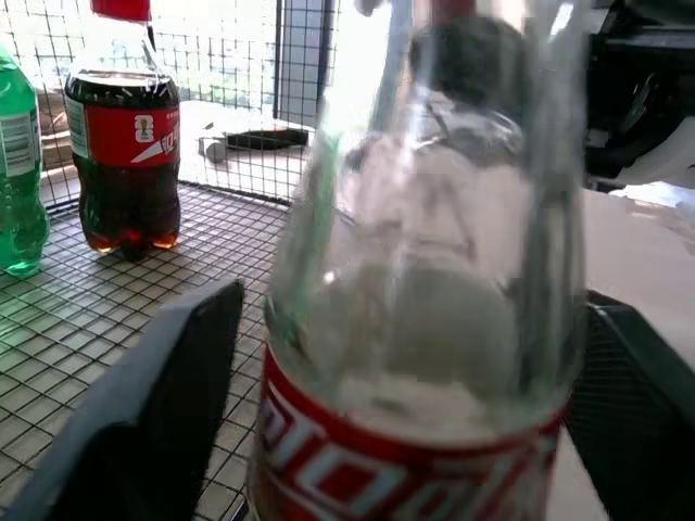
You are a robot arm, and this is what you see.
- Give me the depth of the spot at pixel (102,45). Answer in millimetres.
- About 242 millimeters.
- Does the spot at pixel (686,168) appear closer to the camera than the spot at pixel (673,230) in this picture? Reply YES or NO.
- YES.
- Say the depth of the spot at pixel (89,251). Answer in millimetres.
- About 297 millimeters.
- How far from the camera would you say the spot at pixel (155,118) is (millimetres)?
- About 253 millimeters.
